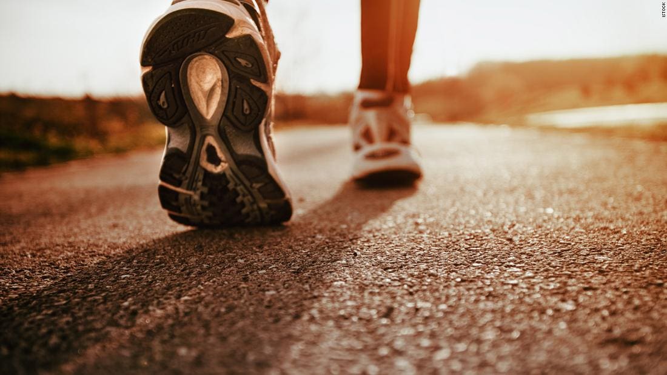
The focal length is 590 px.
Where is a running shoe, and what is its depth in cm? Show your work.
Position in the image: (382, 138)
Endpoints: (374, 89), (391, 183)
Size in the image = sqrt((391 - 374)^2 + (183 - 89)^2) = 96 px
Physical size ≈ 10.5 cm
Depth = focal length * physical size / size in the image = 590 * 10.5 / 96 = 64.5 cm
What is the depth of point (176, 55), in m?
0.401
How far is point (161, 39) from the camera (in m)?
0.397
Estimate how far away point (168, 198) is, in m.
0.426
